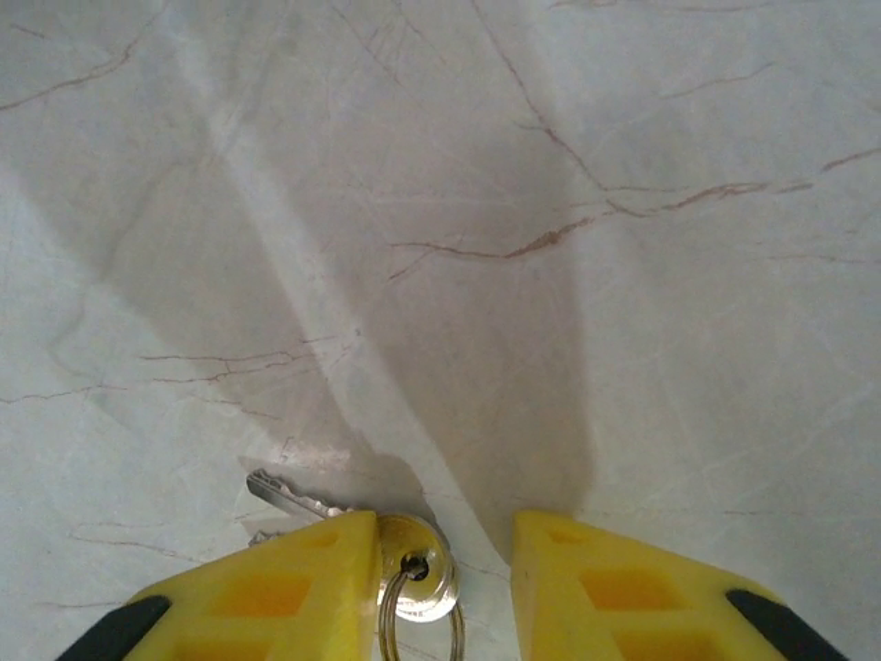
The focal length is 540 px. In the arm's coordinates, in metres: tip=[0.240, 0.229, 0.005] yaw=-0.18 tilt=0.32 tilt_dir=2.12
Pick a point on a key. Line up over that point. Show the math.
Key: at (430, 579)
Spot straight below the gripper: (443, 534)
Gap right in the image: about -0.003 m
Gap up in the image: about -0.009 m
Image right, in the arm's axes = (cos(yaw), sin(yaw)) = (cos(-0.18), sin(-0.18)) = (0.984, -0.179)
Image up, in the arm's axes = (-sin(yaw), cos(yaw)) = (0.179, 0.984)
Move = gap right * image right + gap up * image up = -0.003 * (0.984, -0.179) + (-0.009) * (0.179, 0.984) = (-0.005, -0.008) m
New position = tip + move = (0.240, 0.229) + (-0.005, -0.008) = (0.235, 0.221) m
Length of the move = sqrt((-0.005)^2 + (-0.008)^2) = 0.009 m
Lined up before moving (within 0.02 m)? 0.009 < 0.02, so yes
